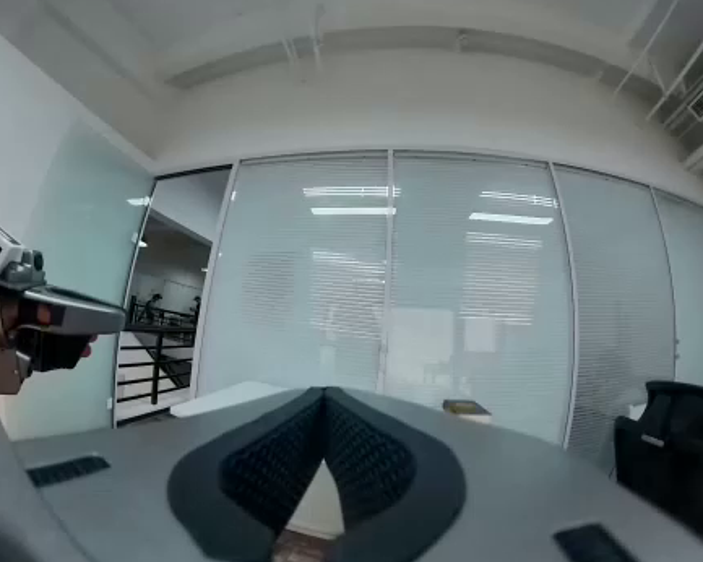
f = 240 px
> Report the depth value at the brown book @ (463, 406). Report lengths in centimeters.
104.3
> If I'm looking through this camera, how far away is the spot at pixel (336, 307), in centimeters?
134.1
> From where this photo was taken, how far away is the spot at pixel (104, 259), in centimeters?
134.9
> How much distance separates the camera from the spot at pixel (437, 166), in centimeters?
143.3
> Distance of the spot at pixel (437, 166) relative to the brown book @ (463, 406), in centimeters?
135.0
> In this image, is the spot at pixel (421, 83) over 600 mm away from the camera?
Yes
